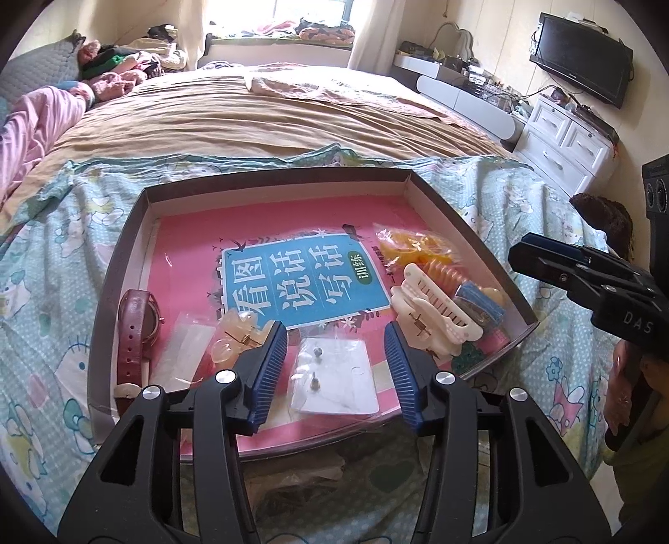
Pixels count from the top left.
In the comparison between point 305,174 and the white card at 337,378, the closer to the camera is the white card at 337,378.
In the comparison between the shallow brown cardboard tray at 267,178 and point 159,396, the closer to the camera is point 159,396.
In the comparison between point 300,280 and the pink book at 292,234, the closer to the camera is point 300,280.
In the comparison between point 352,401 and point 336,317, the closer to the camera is point 352,401.
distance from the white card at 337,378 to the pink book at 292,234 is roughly 142 millimeters
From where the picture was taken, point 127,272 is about 149 millimeters away.
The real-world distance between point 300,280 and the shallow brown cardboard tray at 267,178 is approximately 116 millimeters.
